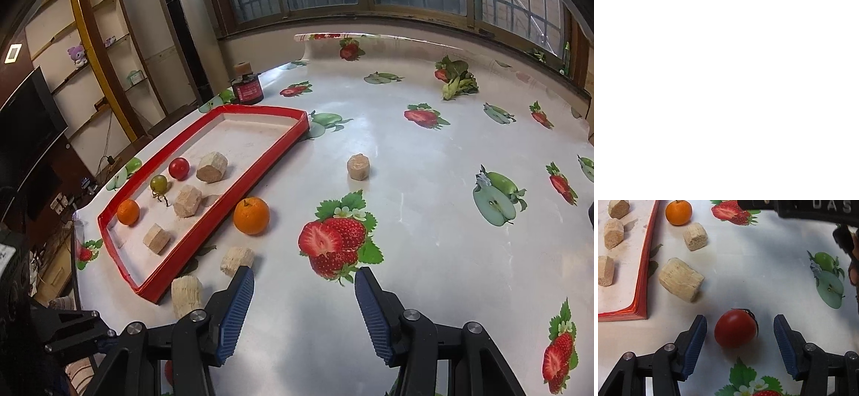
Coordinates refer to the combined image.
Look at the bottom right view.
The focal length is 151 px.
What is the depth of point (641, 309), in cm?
10.1
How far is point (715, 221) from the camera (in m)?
0.190
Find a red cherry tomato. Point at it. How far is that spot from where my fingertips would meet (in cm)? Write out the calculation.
Where the fingertips would meet: at (739, 318), depth: about 13.1 cm
Red cherry tomato: at (735, 328), depth: about 10.8 cm
Forward = object depth - fingertip depth = 10.8 - 13.1 = -2.3 cm
Right of the fingertips: about -0.3 cm
Down from the fingertips: about 0.2 cm
Distance = sqrt(forward^2 + right^2 + down^2) = sqrt((-2.3)^2 + (-0.3)^2 + 0.2^2) = 2.3 cm
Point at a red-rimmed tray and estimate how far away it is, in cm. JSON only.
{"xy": [652, 216], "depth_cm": 14.0}
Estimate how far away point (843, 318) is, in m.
0.166
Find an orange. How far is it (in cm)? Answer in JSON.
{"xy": [678, 212], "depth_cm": 15.6}
